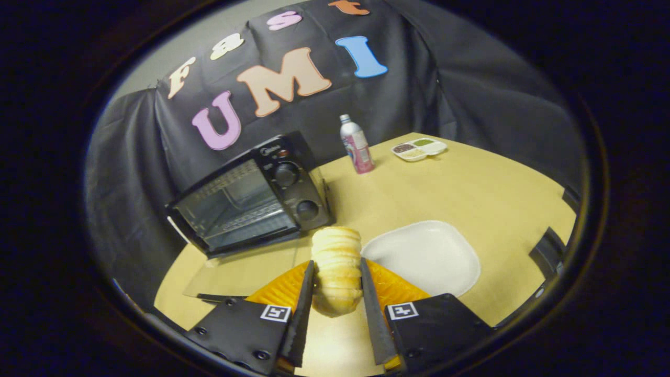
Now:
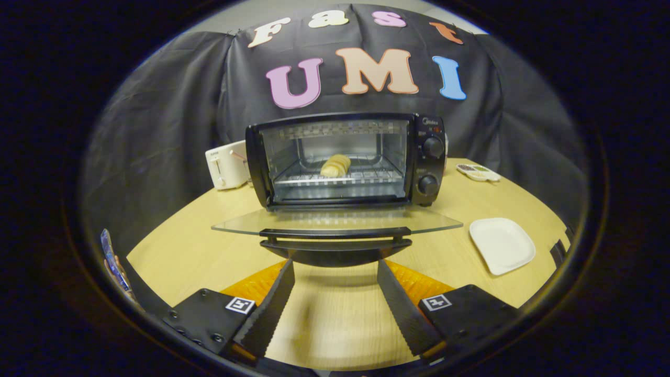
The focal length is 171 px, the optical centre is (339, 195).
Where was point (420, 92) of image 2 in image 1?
[333, 84]
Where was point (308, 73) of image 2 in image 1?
[223, 109]
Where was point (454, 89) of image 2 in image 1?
[371, 66]
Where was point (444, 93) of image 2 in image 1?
[361, 74]
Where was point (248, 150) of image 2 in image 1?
[176, 220]
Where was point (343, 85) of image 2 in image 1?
[255, 109]
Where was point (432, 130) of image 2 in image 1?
[277, 158]
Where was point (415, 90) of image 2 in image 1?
[328, 84]
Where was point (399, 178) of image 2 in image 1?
[283, 210]
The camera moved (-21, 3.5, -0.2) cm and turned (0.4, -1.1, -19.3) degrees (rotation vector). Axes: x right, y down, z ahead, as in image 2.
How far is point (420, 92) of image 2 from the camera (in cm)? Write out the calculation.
In image 1: (333, 84)
Lens distortion: too large to triangulate
Depth by eye: about 57.7 cm
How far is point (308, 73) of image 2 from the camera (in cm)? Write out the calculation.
In image 1: (223, 109)
Lens distortion: too large to triangulate
Depth by eye: about 59.1 cm
